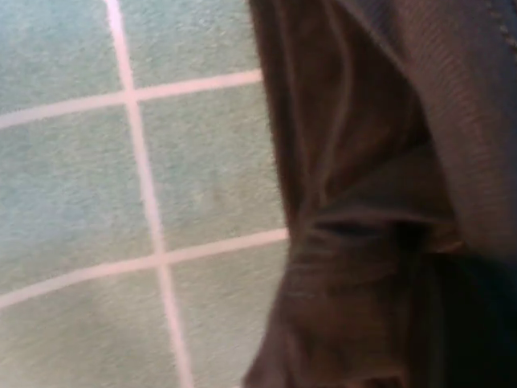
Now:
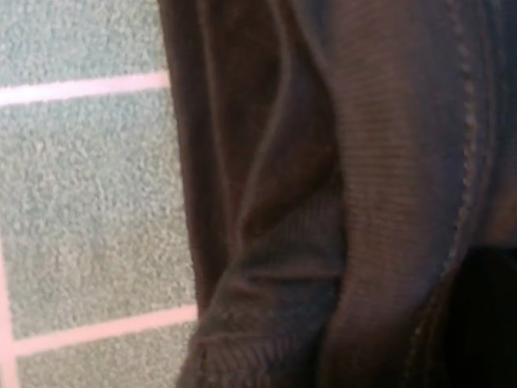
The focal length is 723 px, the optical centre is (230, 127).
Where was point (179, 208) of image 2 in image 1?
[271, 164]
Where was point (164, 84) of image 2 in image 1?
[258, 79]
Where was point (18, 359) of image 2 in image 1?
[169, 265]
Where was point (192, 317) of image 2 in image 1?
[284, 237]
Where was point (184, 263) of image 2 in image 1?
[276, 200]
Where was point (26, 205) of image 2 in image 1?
[168, 163]
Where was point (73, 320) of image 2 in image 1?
[202, 239]
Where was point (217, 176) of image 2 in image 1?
[297, 141]
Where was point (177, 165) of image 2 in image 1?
[269, 134]
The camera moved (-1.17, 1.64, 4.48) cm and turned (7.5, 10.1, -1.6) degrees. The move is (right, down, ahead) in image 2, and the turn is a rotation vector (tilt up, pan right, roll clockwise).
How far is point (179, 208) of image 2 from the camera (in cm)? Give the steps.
Same point in image 1: (271, 164)
Lens distortion: small
Corrected for the turn = (271, 164) rotated by (-7.5, -10.1, 1.6) degrees = (140, 260)
Shift in y = 260 - 208 = 52 px
Pixels from centre = 260 - 127 = 133 px
Depth = (focal length · move down - pixels from centre · move ahead) / shift = (723 · 1.64 - 133 · 4.48) / 52 = (1185.72 - 595.84) / 52 = 589.88 / 52 = 11.3 cm
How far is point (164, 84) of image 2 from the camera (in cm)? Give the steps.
Same point in image 1: (258, 79)
Lens distortion: small
Corrected for the turn = (258, 79) rotated by (-7.5, -10.1, 1.6) degrees = (130, 173)
Shift in y = 173 - 84 = 89 px
Pixels from centre = 173 - 127 = 46 px
Depth = (focal length · move down - pixels from centre · move ahead) / shift = (723 · 1.64 - 46 · 4.48) / 89 = (1185.72 - 206.08) / 89 = 979.64 / 89 = 11.0 cm
